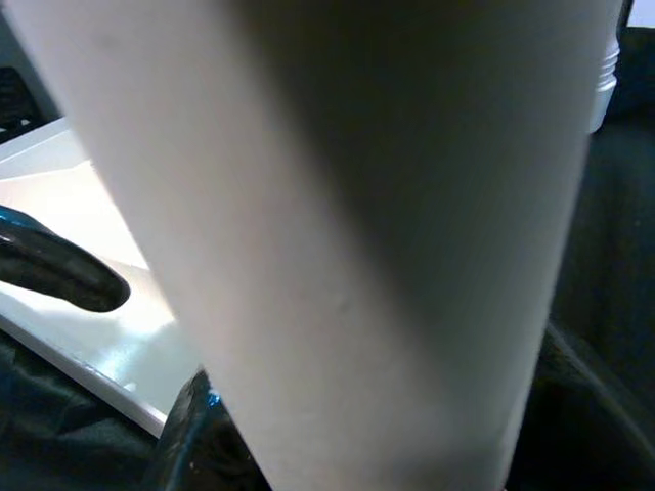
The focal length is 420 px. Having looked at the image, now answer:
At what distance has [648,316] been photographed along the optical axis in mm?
236

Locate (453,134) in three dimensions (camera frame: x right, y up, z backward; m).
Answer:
(0.013, 0.011, -0.044)

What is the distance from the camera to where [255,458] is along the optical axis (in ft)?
0.200

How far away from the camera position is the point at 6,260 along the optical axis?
0.433 ft

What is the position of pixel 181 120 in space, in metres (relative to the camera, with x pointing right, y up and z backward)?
(-0.016, 0.013, -0.046)

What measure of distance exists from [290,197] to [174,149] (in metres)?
0.015

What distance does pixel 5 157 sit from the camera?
16.19 inches

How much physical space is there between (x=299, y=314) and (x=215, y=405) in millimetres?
24

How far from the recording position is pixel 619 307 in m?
0.243

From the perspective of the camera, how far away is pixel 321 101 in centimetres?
4.1

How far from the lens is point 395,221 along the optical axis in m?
0.046

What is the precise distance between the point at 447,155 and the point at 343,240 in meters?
0.015

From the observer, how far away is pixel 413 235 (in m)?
0.047

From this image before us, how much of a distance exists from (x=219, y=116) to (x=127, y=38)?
0.012 metres

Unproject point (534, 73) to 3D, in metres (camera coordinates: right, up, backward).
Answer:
(0.022, 0.018, -0.043)

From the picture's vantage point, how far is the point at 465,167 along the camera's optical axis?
46mm

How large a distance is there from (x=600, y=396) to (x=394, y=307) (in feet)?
0.109

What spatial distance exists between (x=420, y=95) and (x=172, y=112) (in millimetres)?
27
